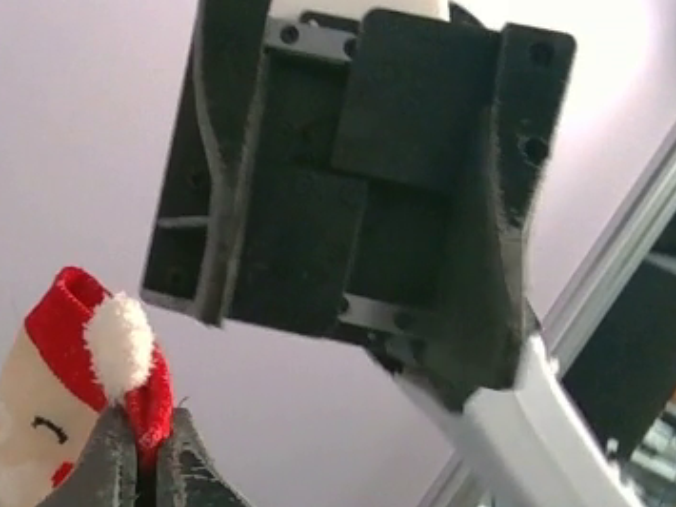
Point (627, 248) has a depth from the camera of 84 centimetres.
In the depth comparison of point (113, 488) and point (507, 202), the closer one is point (113, 488).
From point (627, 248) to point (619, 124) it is 11 centimetres.
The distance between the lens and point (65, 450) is 15 centimetres.
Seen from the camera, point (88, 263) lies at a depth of 65 centimetres.
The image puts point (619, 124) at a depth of 83 centimetres.
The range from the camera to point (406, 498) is 82 centimetres.
